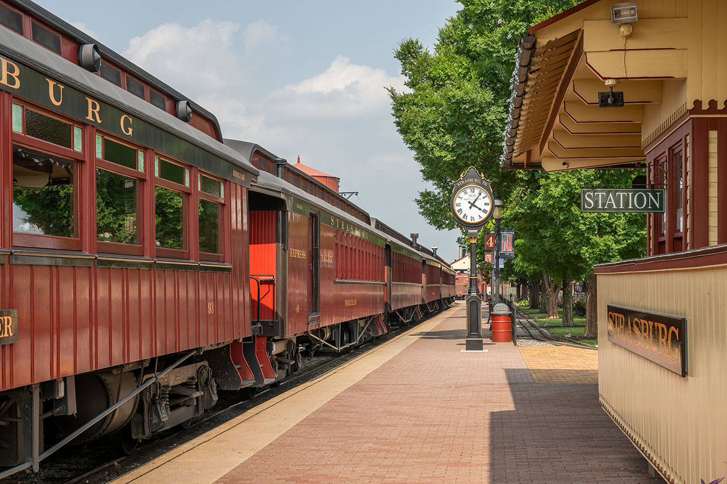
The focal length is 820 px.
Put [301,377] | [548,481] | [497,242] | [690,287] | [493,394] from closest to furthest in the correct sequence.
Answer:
[690,287], [548,481], [493,394], [301,377], [497,242]

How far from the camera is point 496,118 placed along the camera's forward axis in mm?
21578

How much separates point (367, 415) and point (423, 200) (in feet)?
67.8

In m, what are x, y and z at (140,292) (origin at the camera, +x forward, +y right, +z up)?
(6.57, -1.79, -0.40)

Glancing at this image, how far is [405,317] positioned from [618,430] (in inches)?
907

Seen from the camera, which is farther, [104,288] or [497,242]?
[497,242]

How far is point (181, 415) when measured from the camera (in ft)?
27.9

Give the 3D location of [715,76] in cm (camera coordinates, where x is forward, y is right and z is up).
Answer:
(666, 286, 134)

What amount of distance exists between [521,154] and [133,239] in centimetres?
627

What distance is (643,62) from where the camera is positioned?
22.2 ft

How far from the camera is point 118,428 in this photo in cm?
714

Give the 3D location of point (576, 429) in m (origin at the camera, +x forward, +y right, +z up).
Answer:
(8.77, 2.27, -2.01)

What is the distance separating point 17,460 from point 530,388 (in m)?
8.62

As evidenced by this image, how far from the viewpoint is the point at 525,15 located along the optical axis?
2148cm

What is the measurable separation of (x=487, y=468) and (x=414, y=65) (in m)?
28.9

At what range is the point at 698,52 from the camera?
22.0ft

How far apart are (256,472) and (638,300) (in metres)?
3.34

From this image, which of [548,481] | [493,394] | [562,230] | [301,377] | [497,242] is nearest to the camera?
[548,481]

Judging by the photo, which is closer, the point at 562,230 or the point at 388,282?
the point at 562,230

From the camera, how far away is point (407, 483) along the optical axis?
6434 millimetres

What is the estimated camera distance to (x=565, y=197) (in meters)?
19.3

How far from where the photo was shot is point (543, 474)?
21.9 ft

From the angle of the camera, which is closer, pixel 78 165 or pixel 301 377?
pixel 78 165
